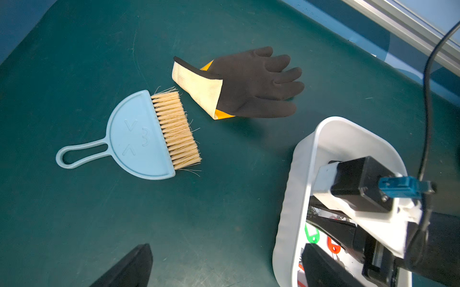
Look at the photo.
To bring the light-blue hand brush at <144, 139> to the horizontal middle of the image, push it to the right.
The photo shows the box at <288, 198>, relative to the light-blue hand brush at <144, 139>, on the right.
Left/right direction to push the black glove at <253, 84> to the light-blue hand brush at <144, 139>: left.
